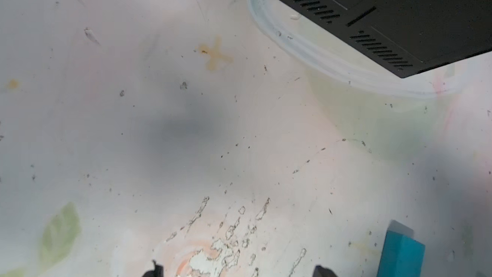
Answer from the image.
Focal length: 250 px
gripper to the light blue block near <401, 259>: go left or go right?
right
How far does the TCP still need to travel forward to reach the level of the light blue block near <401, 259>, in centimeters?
6.9
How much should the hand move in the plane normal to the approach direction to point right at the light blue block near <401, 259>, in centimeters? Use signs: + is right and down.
(12.7, 8.9)
